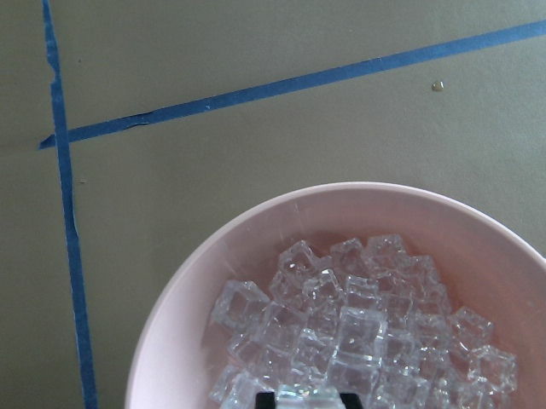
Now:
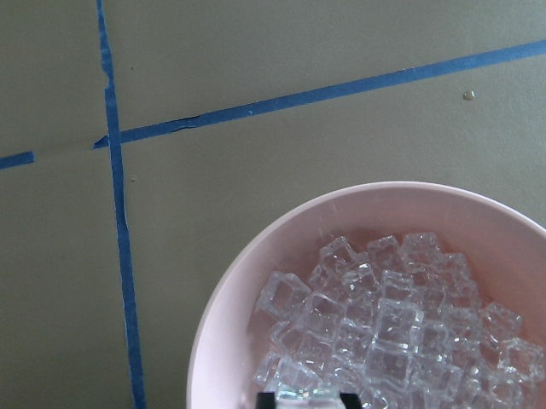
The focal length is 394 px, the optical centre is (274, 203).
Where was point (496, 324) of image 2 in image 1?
[466, 331]
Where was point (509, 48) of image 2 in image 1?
[480, 35]
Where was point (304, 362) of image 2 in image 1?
[262, 378]
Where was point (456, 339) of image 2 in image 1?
[424, 348]
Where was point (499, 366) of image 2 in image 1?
[469, 376]
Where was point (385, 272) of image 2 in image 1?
[348, 278]
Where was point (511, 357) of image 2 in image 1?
[482, 366]
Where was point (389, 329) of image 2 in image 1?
[351, 341]
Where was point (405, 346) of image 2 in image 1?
[369, 358]
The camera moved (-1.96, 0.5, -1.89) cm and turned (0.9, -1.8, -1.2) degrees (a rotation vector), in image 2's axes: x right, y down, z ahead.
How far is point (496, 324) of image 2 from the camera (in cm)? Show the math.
In image 1: (466, 331)
Lens distortion: small
Without the rotation = (466, 331) rotated by (-0.9, 1.8, 1.2) degrees = (480, 344)
Parallax in y = 344 - 324 = 20 px
Pixels from centre = 344 - 203 = 141 px
Depth = (focal length * move down - pixels from centre * move ahead) / parallax = (394 * 0.5 - 141 * (-1.89)) / 20 = (197 - (-266.49)) / 20 = 463.49 / 20 = 23.2 cm
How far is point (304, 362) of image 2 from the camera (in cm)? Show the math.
In image 1: (262, 378)
Lens distortion: small
Without the rotation = (262, 378) rotated by (-0.9, 1.8, 1.2) degrees = (271, 385)
Parallax in x = 271 - 304 = -33 px
Pixels from centre = 271 - 274 = -3 px
Depth = (focal length * move right - pixels from centre * move ahead) / parallax = (394 * (-1.96) - (-3) * (-1.89)) / (-33) = (-772.24 - 5.67) / (-33) = -777.91 / (-33) = 23.6 cm
